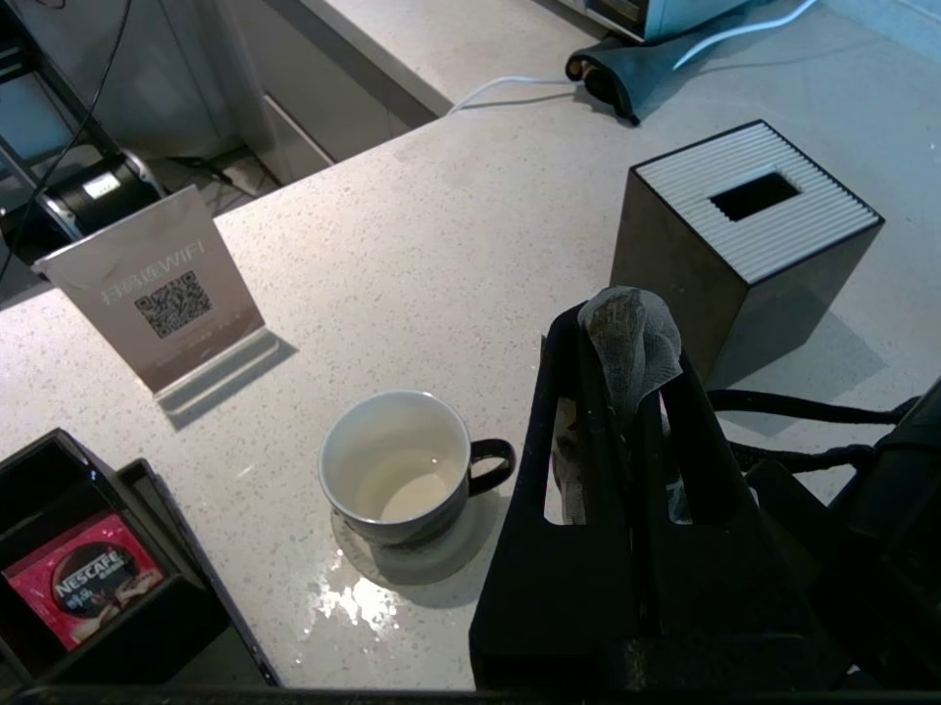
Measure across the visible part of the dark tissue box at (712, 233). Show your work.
Real span ≈ 19.2 cm
Opposite edges: (630, 167), (818, 319)
Span in pixels = sqrt((818 - 630)^2 + (319 - 167)^2) = 242 px
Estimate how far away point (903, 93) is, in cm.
82.4
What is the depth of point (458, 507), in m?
0.41
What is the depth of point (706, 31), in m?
0.79
